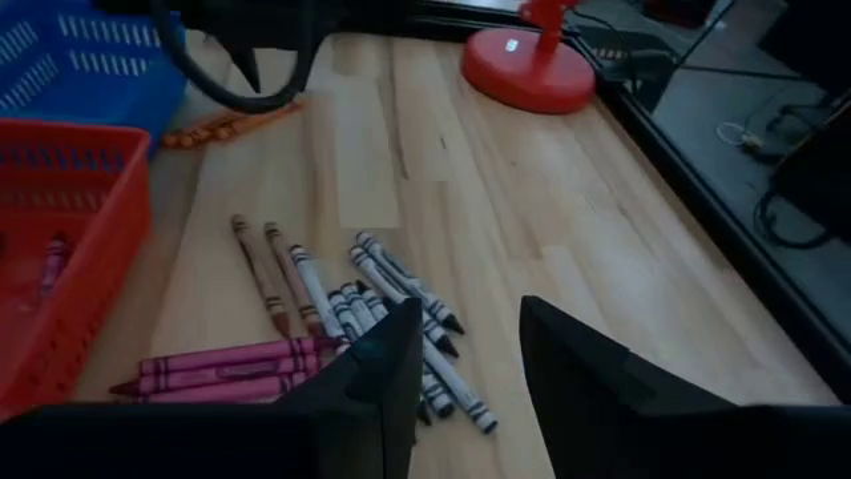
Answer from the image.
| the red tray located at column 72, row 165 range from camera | 233 mm. |
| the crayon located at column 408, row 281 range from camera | 256 mm. |
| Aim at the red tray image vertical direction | Up. |
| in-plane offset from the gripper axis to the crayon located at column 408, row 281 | 24 mm to the left, then 56 mm down. |
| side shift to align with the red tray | 207 mm to the left. |
